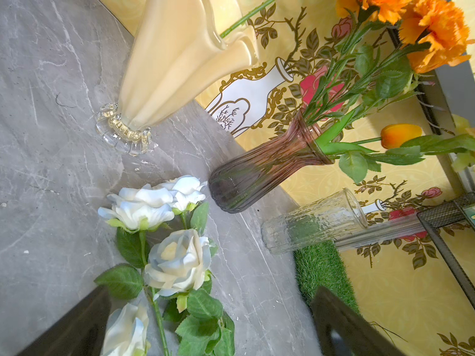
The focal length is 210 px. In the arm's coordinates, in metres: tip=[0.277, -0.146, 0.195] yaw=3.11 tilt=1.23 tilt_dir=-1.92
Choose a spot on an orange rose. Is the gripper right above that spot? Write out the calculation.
Orange rose: pixel (432, 17)
Where the gripper would land: (83, 323)
Error right in the picture ≈ 0.152 m
Error up in the picture ≈ 0.234 m
Picture right, in the arm's axes = (cos(yaw), sin(yaw)) = (cos(3.11), sin(3.11)) = (-1.000, 0.032)
Picture up, in the arm's axes = (-sin(yaw), cos(yaw)) = (-0.032, -1.000)
Move = error right * picture right + error up * picture up = 0.152 * (-1.000, 0.032) + 0.234 * (-0.032, -1.000) = (-0.159, -0.229) m
Goal = tip + move = (0.277, -0.146) + (-0.159, -0.229) = (0.118, -0.375) m
Distance to move = sqrt((-0.159)^2 + (-0.229)^2) = 0.279 m
Lined up (within 0.02 m)? 0.279 >= 0.02, so no
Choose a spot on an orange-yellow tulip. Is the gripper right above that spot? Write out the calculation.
Orange-yellow tulip: pixel (397, 133)
Where the gripper would land: (83, 323)
Error right in the picture ≈ 0.261 m
Error up in the picture ≈ 0.207 m
Picture right, in the arm's axes = (cos(yaw), sin(yaw)) = (cos(3.11), sin(3.11)) = (-1.000, 0.032)
Picture up, in the arm's axes = (-sin(yaw), cos(yaw)) = (-0.032, -1.000)
Move = error right * picture right + error up * picture up = 0.261 * (-1.000, 0.032) + 0.207 * (-0.032, -1.000) = (-0.268, -0.199) m
Goal = tip + move = (0.277, -0.146) + (-0.268, -0.199) = (0.009, -0.345) m
Distance to move = sqrt((-0.268)^2 + (-0.199)^2) = 0.334 m
Lined up (within 0.02 m)? 0.334 >= 0.02, so no
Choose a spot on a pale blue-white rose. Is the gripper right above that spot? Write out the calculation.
Pale blue-white rose: pixel (179, 260)
Where the gripper would land: (83, 323)
Error right in the picture ≈ 0.053 m
Error up in the picture ≈ 0.050 m
Picture right, in the arm's axes = (cos(yaw), sin(yaw)) = (cos(3.11), sin(3.11)) = (-1.000, 0.032)
Picture up, in the arm's axes = (-sin(yaw), cos(yaw)) = (-0.032, -1.000)
Move = error right * picture right + error up * picture up = 0.053 * (-1.000, 0.032) + 0.050 * (-0.032, -1.000) = (-0.055, -0.048) m
Goal = tip + move = (0.277, -0.146) + (-0.055, -0.048) = (0.222, -0.194) m
Distance to move = sqrt((-0.055)^2 + (-0.048)^2) = 0.073 m
Lined up (within 0.02 m)? 0.073 >= 0.02, so no
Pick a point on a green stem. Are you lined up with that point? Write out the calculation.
Green stem: pixel (234, 25)
Where the gripper would land: (83, 323)
Error right in the picture ≈ 0.020 m
Error up in the picture ≈ 0.284 m
Picture right, in the arm's axes = (cos(yaw), sin(yaw)) = (cos(3.11), sin(3.11)) = (-1.000, 0.032)
Picture up, in the arm's axes = (-sin(yaw), cos(yaw)) = (-0.032, -1.000)
Move = error right * picture right + error up * picture up = 0.020 * (-1.000, 0.032) + 0.284 * (-0.032, -1.000) = (-0.029, -0.283) m
Goal = tip + move = (0.277, -0.146) + (-0.029, -0.283) = (0.248, -0.429) m
Distance to move = sqrt((-0.029)^2 + (-0.283)^2) = 0.284 m
Lined up (within 0.02 m)? 0.284 >= 0.02, so no
